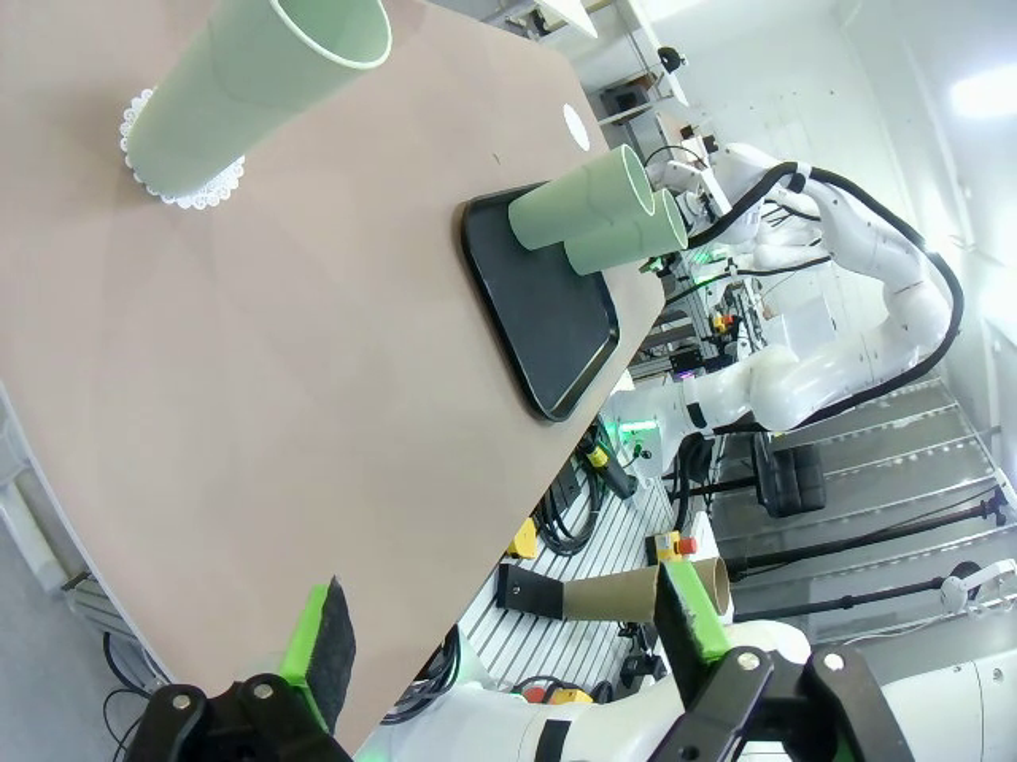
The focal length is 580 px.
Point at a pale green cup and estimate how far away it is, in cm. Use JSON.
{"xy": [606, 191], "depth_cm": 58.0}
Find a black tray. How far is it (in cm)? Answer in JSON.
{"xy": [552, 313], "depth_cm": 70.4}
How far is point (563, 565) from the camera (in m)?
0.880
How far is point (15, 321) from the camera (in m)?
0.207
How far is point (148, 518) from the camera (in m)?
0.254
